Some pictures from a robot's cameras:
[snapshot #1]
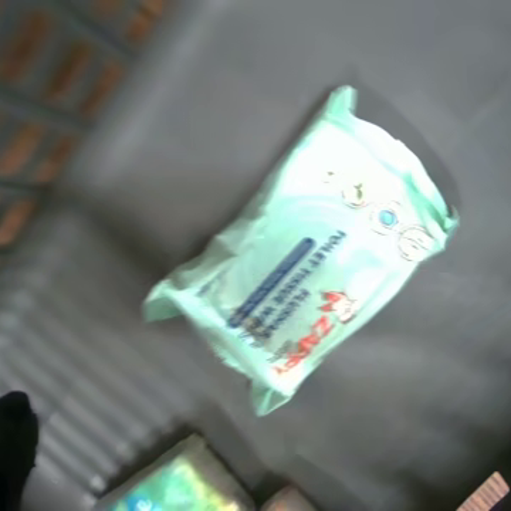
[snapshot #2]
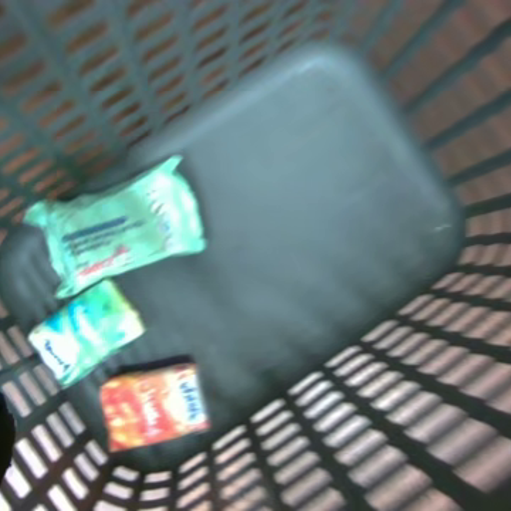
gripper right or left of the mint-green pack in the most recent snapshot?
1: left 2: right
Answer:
2
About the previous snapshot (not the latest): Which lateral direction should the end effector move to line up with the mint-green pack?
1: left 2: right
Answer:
2
